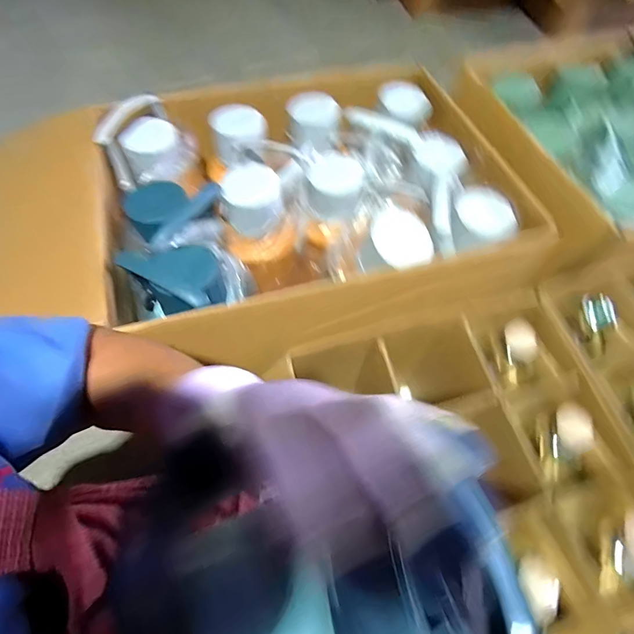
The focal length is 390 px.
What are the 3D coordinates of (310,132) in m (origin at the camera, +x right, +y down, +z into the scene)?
(-0.014, -0.384, 0.800)

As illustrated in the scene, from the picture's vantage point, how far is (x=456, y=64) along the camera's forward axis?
1.20m

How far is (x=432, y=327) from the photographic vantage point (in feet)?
2.13

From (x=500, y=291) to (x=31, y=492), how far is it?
0.63 meters

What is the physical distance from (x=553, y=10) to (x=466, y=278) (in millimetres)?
1927

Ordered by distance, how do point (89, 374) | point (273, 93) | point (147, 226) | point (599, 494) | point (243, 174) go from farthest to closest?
point (273, 93) > point (243, 174) > point (147, 226) > point (599, 494) > point (89, 374)

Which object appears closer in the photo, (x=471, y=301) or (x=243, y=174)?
(x=471, y=301)

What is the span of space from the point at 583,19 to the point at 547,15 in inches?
5.97

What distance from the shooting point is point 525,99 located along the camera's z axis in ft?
2.81

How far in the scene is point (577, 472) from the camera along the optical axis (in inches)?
21.57

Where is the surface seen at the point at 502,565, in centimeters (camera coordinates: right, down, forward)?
(11.9, 15.9, 24.7)

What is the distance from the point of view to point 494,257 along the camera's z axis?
61.4cm

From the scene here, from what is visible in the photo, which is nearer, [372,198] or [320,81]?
[372,198]

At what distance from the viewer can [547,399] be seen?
0.59m

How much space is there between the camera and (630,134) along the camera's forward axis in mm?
806

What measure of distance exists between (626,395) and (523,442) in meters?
0.18

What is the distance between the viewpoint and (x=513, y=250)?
0.61 m

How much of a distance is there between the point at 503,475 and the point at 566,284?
13.71 inches

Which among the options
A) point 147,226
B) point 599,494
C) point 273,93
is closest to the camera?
point 599,494

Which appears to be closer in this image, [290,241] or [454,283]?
[454,283]

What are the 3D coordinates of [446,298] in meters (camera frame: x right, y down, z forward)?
(0.209, -0.030, 0.621)

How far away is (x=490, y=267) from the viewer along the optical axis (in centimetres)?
61.7

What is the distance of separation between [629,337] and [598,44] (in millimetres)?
1134
